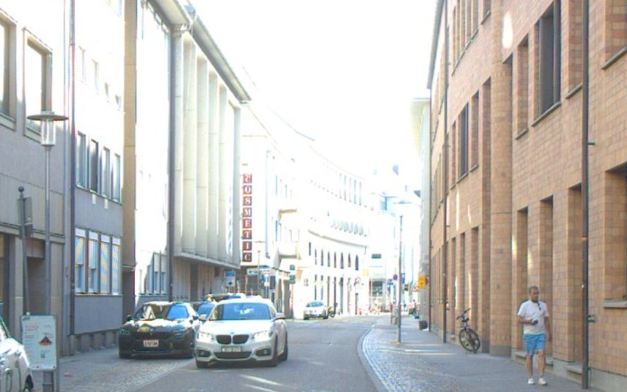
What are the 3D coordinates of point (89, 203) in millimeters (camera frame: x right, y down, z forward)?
(-6097, 195, 33067)

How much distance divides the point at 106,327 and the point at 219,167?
1091 inches

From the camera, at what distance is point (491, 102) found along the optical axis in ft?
115

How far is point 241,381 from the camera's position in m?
20.9

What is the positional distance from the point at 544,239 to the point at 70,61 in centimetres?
1265

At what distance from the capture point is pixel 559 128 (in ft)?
81.0

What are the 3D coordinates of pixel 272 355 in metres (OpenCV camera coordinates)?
(-0.87, 3.26, 26.05)

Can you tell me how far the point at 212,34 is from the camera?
172 feet

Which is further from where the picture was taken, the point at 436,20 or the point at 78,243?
the point at 436,20

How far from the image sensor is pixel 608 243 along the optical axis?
67.4 ft

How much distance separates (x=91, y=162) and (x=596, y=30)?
16.0 metres

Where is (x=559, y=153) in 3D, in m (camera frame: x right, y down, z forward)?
(4.87, -0.78, 24.66)

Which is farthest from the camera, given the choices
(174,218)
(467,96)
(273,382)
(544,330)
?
(174,218)

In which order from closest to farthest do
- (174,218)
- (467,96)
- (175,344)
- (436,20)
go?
(175,344) < (467,96) < (174,218) < (436,20)

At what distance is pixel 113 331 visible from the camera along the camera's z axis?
36.1 meters

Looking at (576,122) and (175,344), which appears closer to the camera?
(576,122)

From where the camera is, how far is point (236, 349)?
25.7 m

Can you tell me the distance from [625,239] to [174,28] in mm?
30197

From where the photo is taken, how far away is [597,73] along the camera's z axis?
21501mm

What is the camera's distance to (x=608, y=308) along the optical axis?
67.4 feet

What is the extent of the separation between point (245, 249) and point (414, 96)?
1434cm

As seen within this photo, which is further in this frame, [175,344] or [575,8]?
[175,344]

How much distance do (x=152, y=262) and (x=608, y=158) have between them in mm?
25068
